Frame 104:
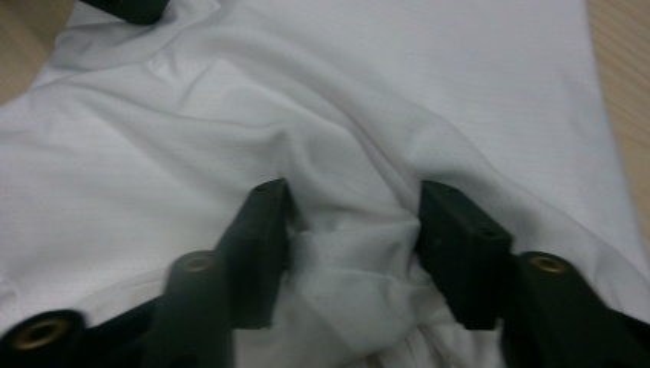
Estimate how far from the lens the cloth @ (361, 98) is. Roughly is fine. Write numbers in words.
Twelve centimetres.
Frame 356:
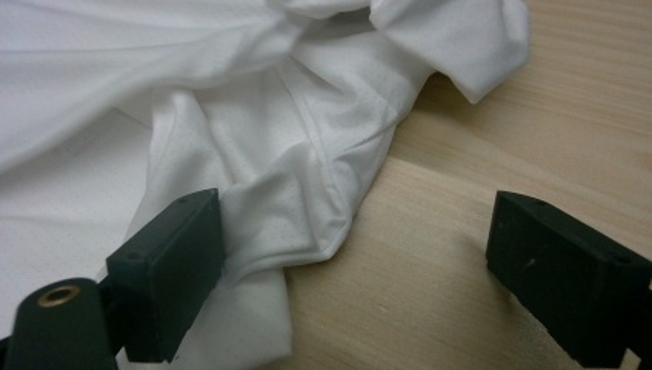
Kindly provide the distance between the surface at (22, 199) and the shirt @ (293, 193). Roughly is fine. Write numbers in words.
Ten centimetres.
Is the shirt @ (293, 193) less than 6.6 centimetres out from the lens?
No.
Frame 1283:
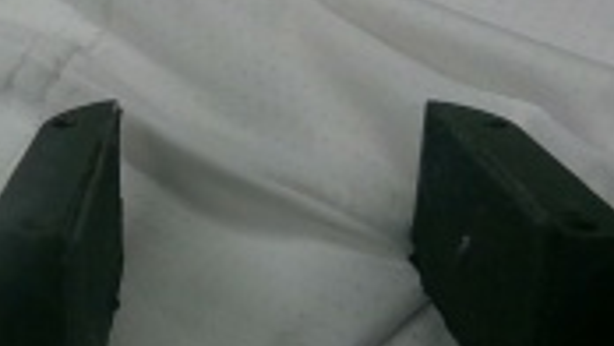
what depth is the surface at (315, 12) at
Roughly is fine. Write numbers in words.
Twelve centimetres.
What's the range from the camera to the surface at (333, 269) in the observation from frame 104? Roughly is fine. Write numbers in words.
Nine centimetres.
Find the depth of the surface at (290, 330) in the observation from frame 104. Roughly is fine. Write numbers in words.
Nine centimetres.
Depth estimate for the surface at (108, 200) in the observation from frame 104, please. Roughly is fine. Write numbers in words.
Ten centimetres.
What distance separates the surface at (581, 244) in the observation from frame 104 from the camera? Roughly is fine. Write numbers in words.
Ten centimetres.
